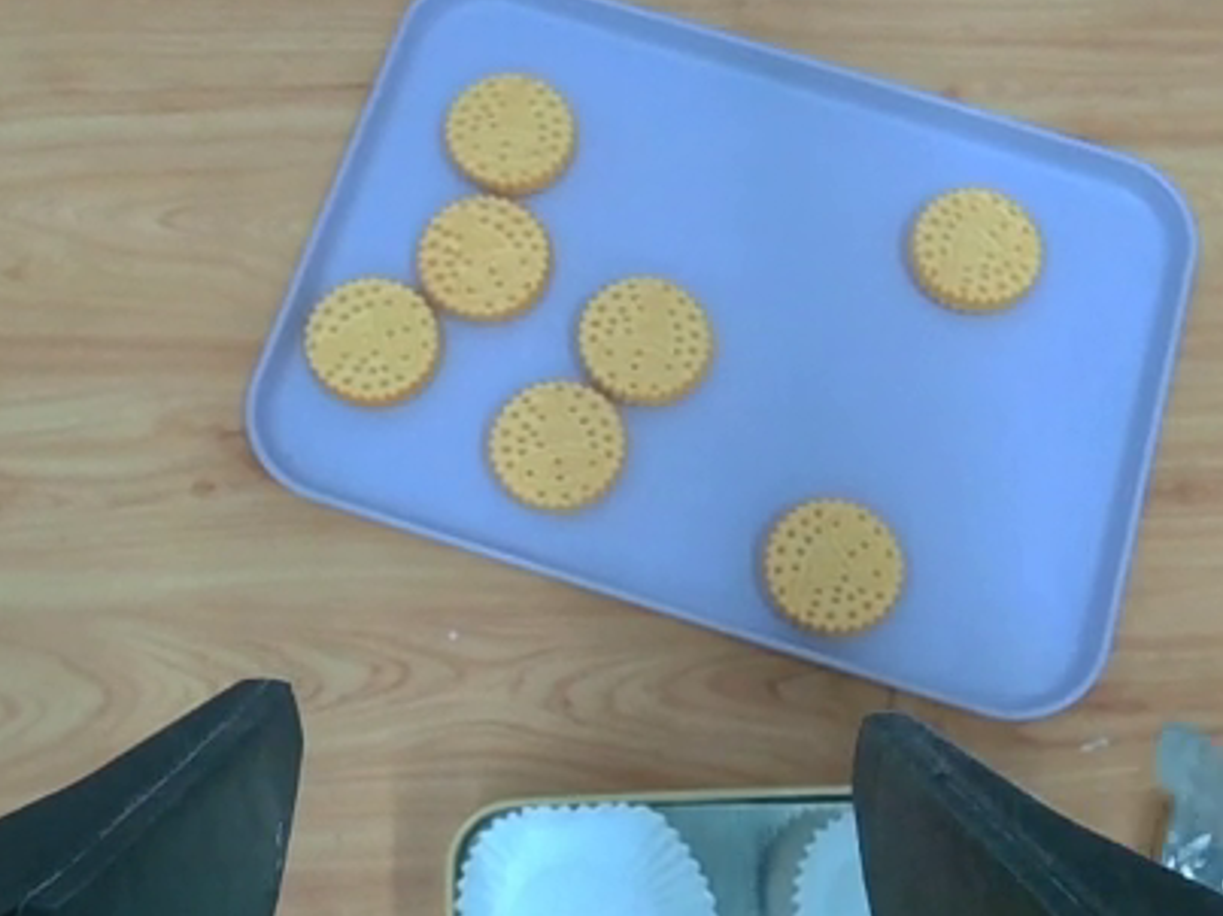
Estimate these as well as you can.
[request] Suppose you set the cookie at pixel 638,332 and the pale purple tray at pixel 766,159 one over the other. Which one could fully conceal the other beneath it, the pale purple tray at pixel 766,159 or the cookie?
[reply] the pale purple tray
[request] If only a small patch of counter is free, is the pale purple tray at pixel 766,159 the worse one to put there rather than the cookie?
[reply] yes
